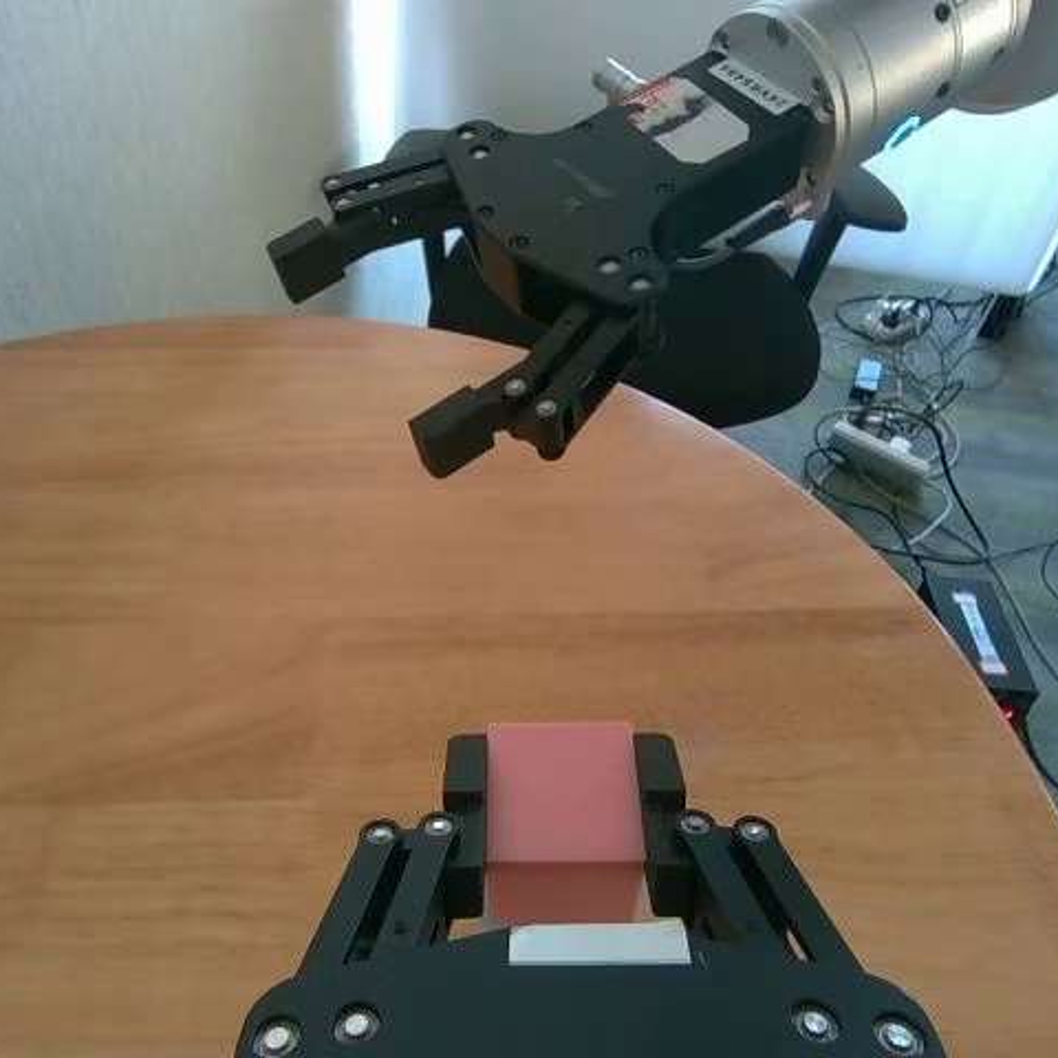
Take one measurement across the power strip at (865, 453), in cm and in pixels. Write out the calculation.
Real size ≈ 17.6 cm
Opposite edges: (831, 437), (923, 480)
Apparent size = √((923 - 831)² + (480 - 437)²) = 102 px
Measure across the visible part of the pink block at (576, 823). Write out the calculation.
Real size ≈ 2.7 cm
Opposite edges: (488, 823), (640, 823)
Apparent size = 640 - 488 = 152 px
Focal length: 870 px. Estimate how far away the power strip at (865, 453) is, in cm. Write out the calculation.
Depth = focal length · real size / apparent size = 870 · 17.6 / 102 = 150.1 cm
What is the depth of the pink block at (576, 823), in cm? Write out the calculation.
Depth = focal length · real size / apparent size = 870 · 2.7 / 152 = 15.5 cm
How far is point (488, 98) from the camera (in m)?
1.24
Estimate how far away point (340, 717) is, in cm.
29.2
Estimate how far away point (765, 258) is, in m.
1.30
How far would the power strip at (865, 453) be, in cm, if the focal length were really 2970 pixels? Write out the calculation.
Depth = focal length · real size / apparent size = 2970 · 17.6 / 102 = 512.5 cm
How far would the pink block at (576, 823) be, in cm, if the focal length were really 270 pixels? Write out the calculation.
Depth = focal length · real size / apparent size = 270 · 2.7 / 152 = 4.8 cm
